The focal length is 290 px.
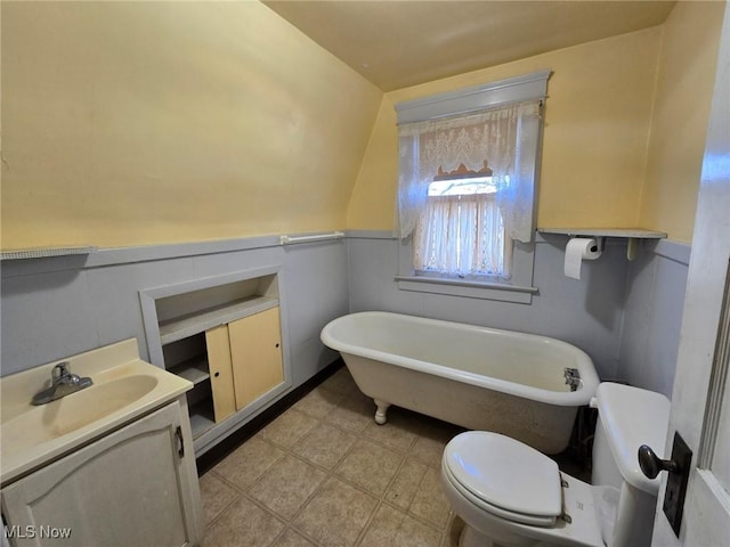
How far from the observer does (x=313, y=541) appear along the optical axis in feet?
4.37

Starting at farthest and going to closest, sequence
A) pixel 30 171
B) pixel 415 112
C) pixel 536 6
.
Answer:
pixel 415 112 → pixel 536 6 → pixel 30 171

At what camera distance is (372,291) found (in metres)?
2.83

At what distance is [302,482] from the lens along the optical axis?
1633mm

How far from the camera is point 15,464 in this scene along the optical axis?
797mm

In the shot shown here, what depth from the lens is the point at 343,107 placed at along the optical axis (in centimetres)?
211

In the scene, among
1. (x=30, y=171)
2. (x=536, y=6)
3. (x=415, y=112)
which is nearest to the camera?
(x=30, y=171)

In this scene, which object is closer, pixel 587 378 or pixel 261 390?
pixel 587 378

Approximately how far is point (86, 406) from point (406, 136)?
2484 millimetres

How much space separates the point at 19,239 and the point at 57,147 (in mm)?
374

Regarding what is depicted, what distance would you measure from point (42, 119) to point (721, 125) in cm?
178

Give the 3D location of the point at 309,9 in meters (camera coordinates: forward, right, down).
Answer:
(1.38, -0.26, -1.24)

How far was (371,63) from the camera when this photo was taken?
1.90 m

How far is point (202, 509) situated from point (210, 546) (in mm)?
162

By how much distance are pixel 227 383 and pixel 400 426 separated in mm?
1193

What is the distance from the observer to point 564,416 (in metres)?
1.47

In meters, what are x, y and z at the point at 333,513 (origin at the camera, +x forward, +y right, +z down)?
(1.46, -0.16, 1.19)

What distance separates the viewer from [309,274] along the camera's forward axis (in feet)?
8.14

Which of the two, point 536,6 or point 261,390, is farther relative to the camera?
point 261,390

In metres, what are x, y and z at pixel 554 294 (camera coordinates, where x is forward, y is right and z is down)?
(2.07, 1.34, 0.15)

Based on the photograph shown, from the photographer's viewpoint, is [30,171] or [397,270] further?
[397,270]

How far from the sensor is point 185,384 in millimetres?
1197

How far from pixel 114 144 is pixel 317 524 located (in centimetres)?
191
